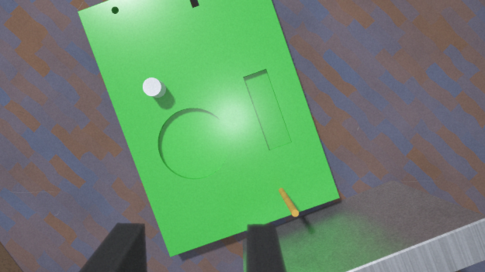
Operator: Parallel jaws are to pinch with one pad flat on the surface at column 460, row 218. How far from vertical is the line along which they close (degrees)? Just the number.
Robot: 90
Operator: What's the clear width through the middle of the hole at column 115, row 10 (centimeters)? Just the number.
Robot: 0.5
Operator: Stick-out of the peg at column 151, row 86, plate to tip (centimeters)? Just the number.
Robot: 1.6
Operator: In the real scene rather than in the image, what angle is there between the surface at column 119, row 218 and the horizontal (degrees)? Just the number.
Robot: 0
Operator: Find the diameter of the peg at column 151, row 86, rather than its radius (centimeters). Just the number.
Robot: 1.3
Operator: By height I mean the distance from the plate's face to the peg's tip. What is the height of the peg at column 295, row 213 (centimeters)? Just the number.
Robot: 6.1
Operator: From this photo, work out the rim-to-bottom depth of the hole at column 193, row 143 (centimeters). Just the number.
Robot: 0.5
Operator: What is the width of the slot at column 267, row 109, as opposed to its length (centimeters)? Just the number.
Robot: 1.8
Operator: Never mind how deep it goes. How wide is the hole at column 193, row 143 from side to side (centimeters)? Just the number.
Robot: 5.4
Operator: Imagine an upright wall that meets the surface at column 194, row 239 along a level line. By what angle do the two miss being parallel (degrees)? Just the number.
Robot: 90
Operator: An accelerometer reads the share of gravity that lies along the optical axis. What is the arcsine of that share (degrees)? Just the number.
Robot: 87
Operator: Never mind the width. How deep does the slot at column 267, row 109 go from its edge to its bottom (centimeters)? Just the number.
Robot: 0.4
